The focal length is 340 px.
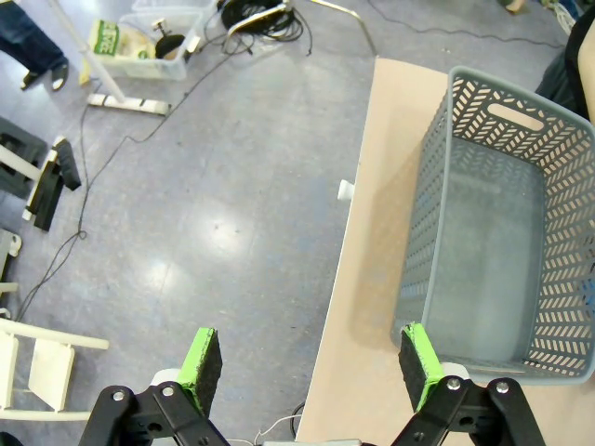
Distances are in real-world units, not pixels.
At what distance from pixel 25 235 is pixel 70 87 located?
2.887 feet

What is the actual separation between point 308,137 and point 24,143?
1.449 m

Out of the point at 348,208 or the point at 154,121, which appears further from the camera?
the point at 154,121

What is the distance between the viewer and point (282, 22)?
5.073ft

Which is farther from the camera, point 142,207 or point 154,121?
point 154,121

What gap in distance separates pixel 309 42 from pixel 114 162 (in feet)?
3.609

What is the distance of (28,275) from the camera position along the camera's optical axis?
4.121 feet

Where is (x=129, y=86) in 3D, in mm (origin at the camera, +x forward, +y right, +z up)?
(1493, -881, 708)

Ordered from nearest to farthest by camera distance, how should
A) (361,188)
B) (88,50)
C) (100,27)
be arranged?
(361,188) → (88,50) → (100,27)

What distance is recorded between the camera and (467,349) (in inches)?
13.72

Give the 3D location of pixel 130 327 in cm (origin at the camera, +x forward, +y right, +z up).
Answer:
(119.3, -68.0, -41.7)

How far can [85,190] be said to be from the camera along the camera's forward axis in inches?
53.26

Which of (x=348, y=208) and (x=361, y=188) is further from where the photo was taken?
(x=348, y=208)

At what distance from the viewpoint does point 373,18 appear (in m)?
1.564

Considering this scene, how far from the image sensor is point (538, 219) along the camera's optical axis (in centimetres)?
38.4

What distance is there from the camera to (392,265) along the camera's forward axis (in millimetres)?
380

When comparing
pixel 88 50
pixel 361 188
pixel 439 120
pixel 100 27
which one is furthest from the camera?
pixel 100 27

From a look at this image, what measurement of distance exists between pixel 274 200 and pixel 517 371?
43.54 inches

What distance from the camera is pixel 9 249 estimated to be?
1.224 metres

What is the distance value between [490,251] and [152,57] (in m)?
1.774

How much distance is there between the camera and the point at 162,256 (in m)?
1.263

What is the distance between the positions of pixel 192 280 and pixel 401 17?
1.705 m

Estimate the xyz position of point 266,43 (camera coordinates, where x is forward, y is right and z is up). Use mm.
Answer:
(1519, -169, 903)
